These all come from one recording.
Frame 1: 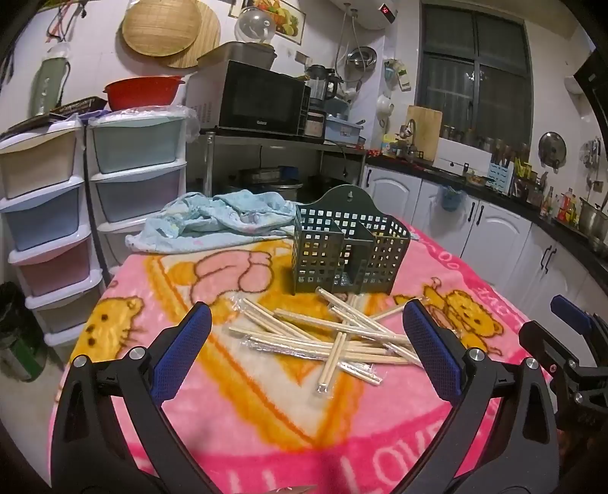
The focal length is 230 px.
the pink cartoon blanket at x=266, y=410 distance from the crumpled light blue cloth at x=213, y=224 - 40 cm.
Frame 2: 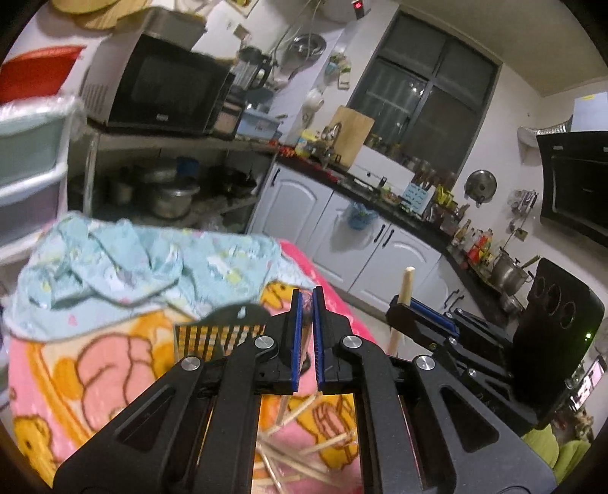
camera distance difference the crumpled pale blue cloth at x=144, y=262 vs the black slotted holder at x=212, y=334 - 9 cm.
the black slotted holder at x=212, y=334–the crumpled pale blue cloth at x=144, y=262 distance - 22 cm.
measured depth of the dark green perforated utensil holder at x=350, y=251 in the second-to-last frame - 36 cm.
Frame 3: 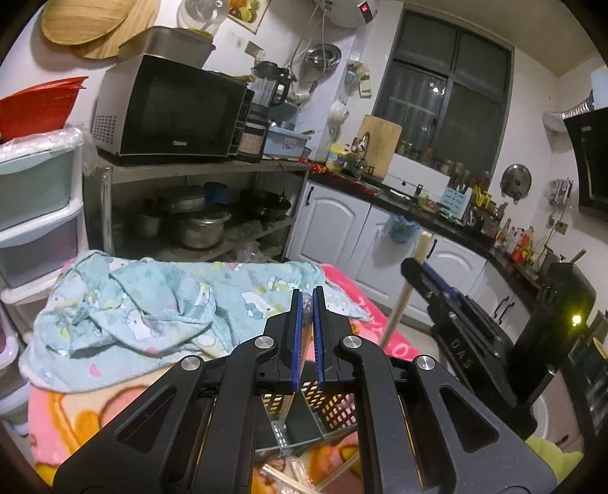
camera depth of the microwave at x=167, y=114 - 46 cm.
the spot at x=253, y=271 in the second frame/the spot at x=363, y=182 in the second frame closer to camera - The spot at x=253, y=271 in the second frame.
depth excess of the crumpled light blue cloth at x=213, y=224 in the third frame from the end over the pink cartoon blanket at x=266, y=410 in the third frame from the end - 31 cm.
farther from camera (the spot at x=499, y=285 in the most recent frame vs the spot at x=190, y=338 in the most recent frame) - The spot at x=499, y=285 in the most recent frame.
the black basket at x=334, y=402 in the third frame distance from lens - 27 cm.
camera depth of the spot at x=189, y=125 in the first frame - 65 cm.
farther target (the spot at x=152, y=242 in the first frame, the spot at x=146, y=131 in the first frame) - The spot at x=146, y=131 in the first frame.
